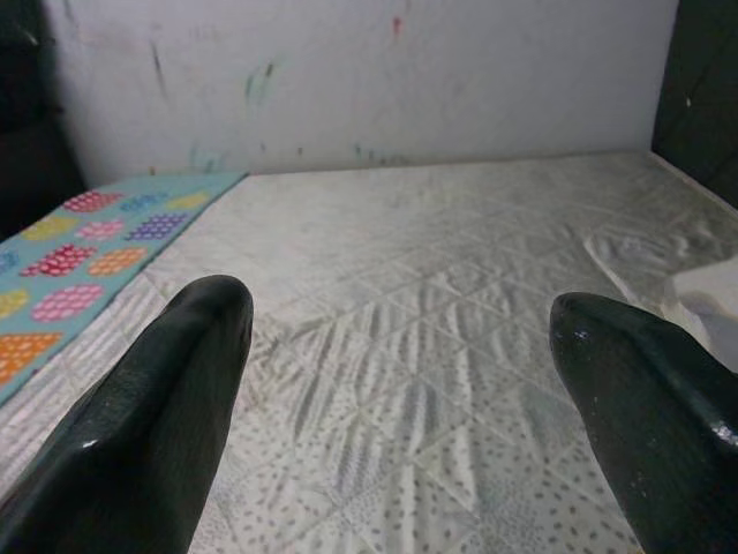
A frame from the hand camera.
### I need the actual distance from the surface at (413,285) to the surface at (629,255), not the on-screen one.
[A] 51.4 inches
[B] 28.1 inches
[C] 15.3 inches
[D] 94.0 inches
C

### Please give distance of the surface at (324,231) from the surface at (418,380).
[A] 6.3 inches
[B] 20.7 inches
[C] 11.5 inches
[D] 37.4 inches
B

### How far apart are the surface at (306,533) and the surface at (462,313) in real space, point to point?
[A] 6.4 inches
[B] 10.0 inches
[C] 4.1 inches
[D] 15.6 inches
D

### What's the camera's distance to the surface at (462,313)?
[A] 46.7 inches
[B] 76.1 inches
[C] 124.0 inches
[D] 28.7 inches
D

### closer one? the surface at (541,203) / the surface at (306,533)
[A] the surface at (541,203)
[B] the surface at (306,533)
B

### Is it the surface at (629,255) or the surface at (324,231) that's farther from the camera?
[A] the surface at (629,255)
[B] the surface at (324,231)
B

